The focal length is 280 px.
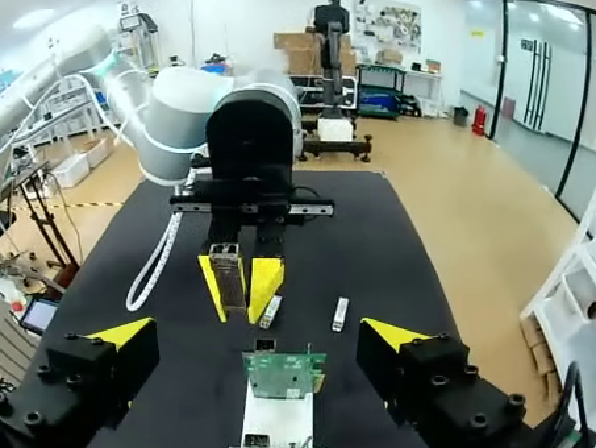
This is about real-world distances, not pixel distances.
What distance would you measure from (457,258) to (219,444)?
165.6cm

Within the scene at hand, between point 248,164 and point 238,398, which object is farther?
point 238,398

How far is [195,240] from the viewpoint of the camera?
0.509 metres

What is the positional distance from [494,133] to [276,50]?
3408 millimetres

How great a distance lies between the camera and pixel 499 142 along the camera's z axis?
3.141 meters

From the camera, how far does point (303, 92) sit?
3.280 m

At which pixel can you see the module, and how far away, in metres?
(226, 272), 0.132 metres

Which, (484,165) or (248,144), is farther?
(484,165)

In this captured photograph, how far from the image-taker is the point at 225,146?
0.212m

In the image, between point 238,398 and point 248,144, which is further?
point 238,398

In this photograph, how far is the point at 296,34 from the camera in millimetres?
3074

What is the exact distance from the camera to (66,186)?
2.189 metres

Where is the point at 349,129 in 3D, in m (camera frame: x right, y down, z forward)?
(0.480, -0.852, 2.410)

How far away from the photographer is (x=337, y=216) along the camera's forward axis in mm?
575

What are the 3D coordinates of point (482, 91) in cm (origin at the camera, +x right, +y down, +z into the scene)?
(298.1, -204.9, 331.6)

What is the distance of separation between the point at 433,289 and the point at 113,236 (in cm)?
63.9

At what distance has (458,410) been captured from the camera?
0.158 ft

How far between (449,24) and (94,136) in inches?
226.70
